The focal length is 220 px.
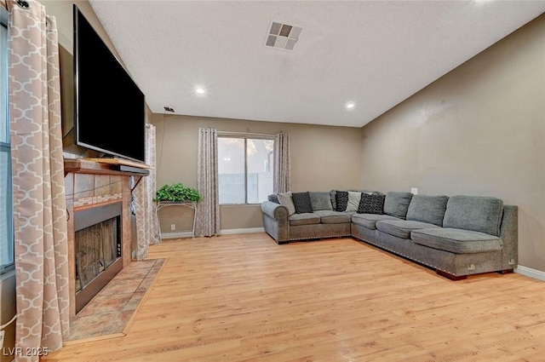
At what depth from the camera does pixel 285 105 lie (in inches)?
165

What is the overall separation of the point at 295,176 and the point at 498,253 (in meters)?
3.41

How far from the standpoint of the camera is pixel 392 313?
5.89 feet

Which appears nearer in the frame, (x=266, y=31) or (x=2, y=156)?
(x=2, y=156)

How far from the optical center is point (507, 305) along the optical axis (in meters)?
1.92

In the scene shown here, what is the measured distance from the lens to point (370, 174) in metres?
5.19

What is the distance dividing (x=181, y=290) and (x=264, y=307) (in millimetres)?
900

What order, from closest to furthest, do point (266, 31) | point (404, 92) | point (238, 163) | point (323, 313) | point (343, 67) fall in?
1. point (323, 313)
2. point (266, 31)
3. point (343, 67)
4. point (404, 92)
5. point (238, 163)

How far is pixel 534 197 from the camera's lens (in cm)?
242

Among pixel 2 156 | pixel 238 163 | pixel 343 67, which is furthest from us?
pixel 238 163

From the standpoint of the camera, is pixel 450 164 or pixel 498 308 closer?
pixel 498 308

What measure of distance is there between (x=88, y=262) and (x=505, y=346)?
3.36 metres

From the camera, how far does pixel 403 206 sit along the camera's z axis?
385 centimetres

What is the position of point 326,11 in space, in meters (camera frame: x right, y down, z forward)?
(0.53, -1.68, 2.15)

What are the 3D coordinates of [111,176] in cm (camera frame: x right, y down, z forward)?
(-182, -5, 244)

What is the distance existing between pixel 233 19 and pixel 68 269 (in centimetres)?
262

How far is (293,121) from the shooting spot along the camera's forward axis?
4949 millimetres

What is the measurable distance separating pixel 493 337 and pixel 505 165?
2172 mm

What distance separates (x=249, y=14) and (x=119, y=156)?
192cm

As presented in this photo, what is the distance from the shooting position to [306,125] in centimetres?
514

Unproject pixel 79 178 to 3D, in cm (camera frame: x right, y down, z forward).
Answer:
(-166, -2, 186)

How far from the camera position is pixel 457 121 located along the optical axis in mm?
3240

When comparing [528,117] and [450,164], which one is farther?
[450,164]
